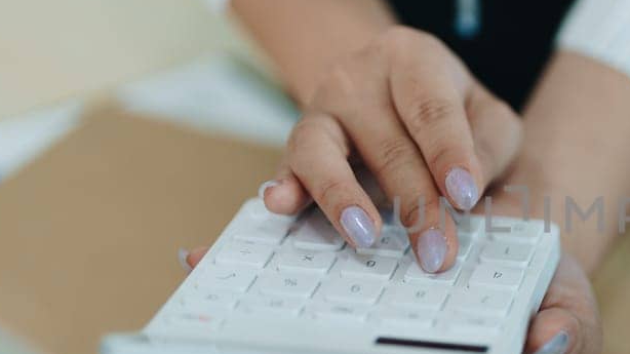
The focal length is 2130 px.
Q: How far off is the white calculator at <347, 318> from whoever took this picture in inches? Round it. Digits only.
A: 27
Q: How far away from the viewer does the brown cardboard folder sit in inches? Round it. Digits only.
A: 33
Q: Where along the depth axis is pixel <250, 333>, counting from the camera in inches? Round it. Digits only.
A: 26
Q: dist pixel <412, 54> to the brown cardboard folder at <94, 240> in inches? Round it. Digits only.
A: 6
Q: How far off is pixel <412, 54> from whoever took this picture in inches? Round it. Digits only.
A: 32
Q: Find the depth of pixel <308, 196>. (in inches) Round it. Digits only.
A: 30
Q: What's the range from the camera to pixel <307, 257> in inches? Round it. Digits only.
A: 29
